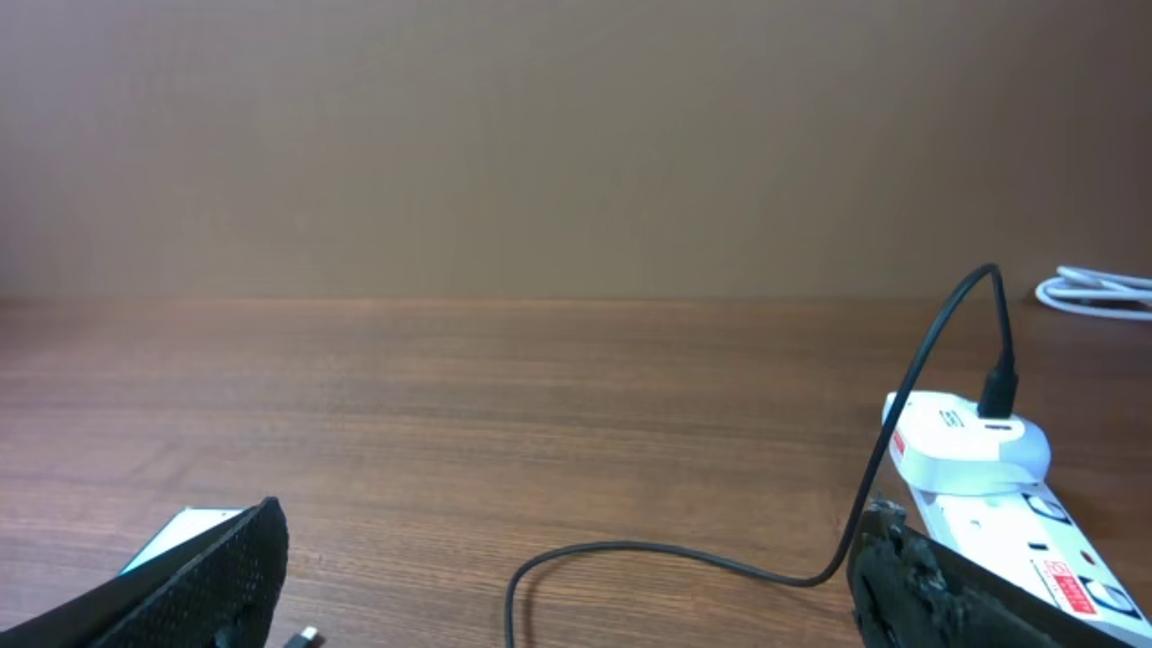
- Please work out how wide the white adapter near [962, 452] is. Answer in a sentence.
- I'd estimate 42 millimeters.
- Looking at this photo, what's the depth of the white adapter near [962, 452]? Tell me briefly.
- 300 millimeters, roughly.
